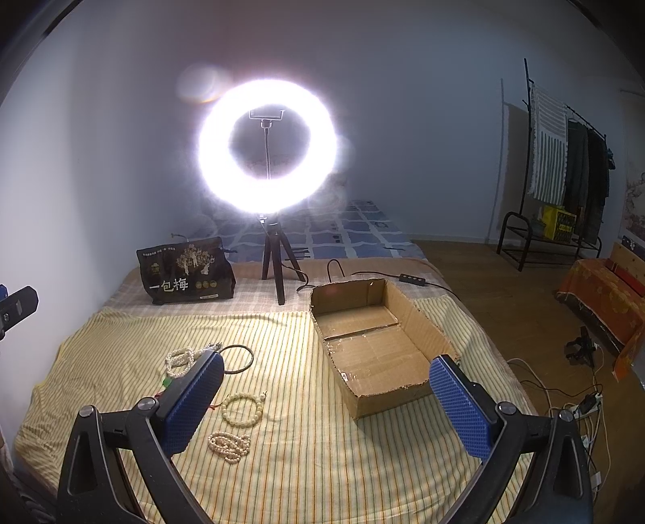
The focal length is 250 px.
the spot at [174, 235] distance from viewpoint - 0.930 m
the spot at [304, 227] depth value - 1.102 m
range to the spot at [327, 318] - 0.487 m
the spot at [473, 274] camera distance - 1.390 m
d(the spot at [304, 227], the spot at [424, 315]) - 0.811 m
